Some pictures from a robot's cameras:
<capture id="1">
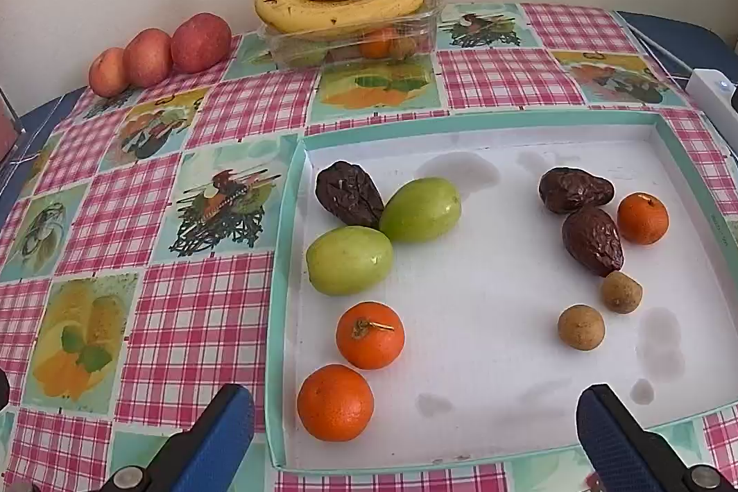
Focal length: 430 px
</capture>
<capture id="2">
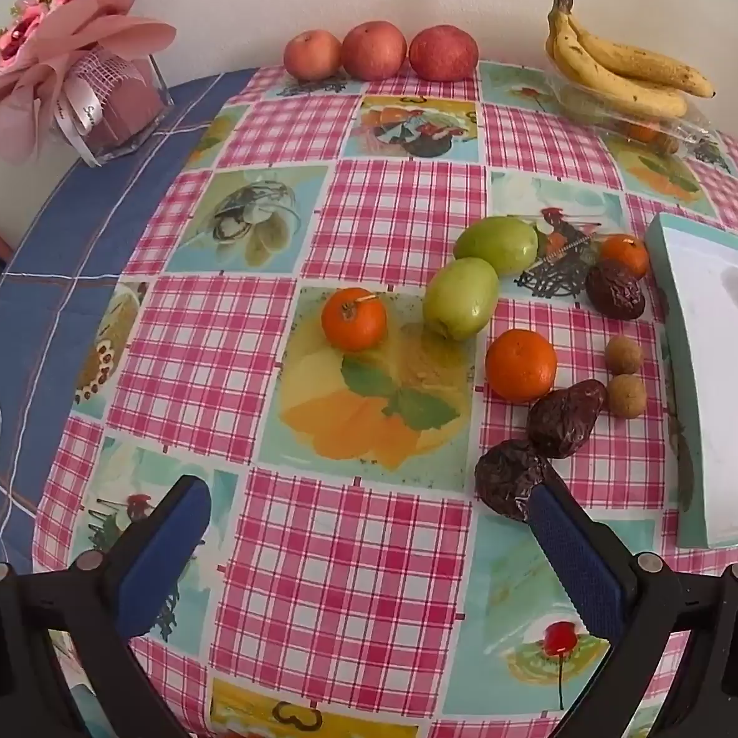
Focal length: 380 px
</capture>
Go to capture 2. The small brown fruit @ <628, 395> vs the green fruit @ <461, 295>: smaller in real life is the small brown fruit.
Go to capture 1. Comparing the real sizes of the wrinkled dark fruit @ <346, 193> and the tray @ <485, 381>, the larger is the tray.
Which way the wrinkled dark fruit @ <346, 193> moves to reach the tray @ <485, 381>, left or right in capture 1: right.
